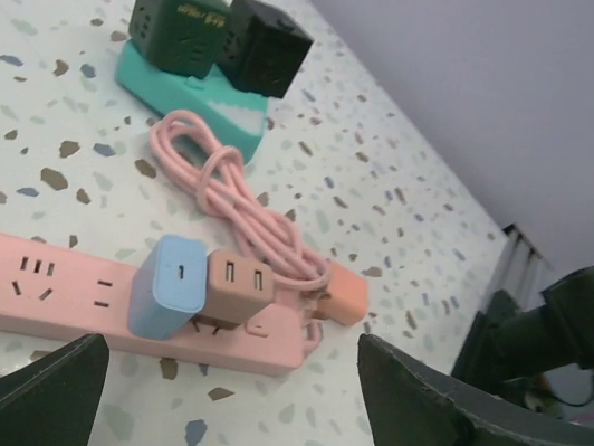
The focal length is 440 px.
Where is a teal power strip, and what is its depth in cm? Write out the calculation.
Pixel: (183, 94)
Edge pixels: (118, 55), (265, 130)
Apparent span = √((265 - 118)² + (130 - 55)²) = 165 px
Actual span ≈ 13.3 cm
Distance from the camera = focal length · actual span / apparent span = 440 · 13.3 / 165 = 35.5 cm
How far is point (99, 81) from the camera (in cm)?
35.2
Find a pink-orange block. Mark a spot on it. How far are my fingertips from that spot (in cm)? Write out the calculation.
Where the fingertips would meet: pixel (230, 344), depth ≈ 14.8 cm
Pink-orange block: pixel (345, 295), depth ≈ 34.6 cm
Ahead = object depth - fingertip depth = 34.6 - 14.8 = 19.8 cm
Right of the fingertips ≈ 8.0 cm
Down from the fingertips ≈ -0.6 cm
Distance = √(ahead² + right² + down²) = √(19.8² + 8.0² + (-0.6)²) = 21.4 cm
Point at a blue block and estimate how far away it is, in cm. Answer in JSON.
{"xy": [175, 291], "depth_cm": 21.3}
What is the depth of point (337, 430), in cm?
31.5
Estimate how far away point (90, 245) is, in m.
0.279
